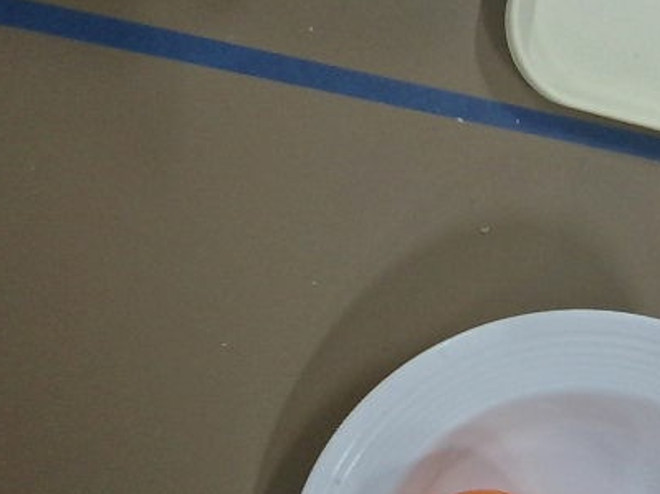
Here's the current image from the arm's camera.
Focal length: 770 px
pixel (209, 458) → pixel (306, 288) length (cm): 7.3
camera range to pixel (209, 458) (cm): 29.4
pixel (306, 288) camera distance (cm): 29.4
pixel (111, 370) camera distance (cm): 28.3
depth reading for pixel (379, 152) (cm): 29.4
